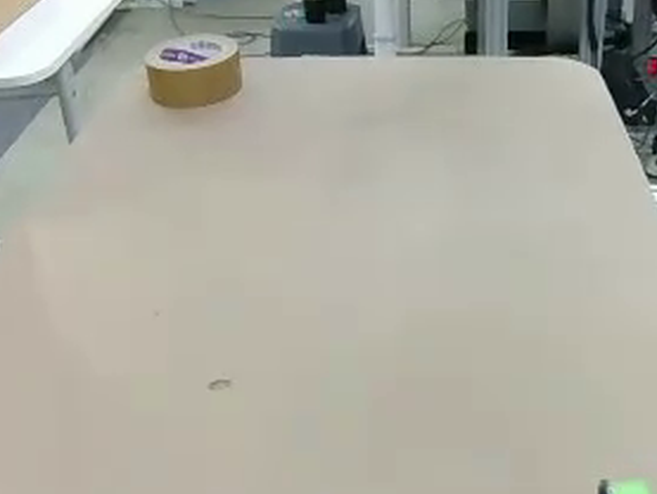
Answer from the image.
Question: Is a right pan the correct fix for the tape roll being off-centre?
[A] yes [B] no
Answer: B

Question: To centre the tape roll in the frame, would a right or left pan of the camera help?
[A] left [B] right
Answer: A

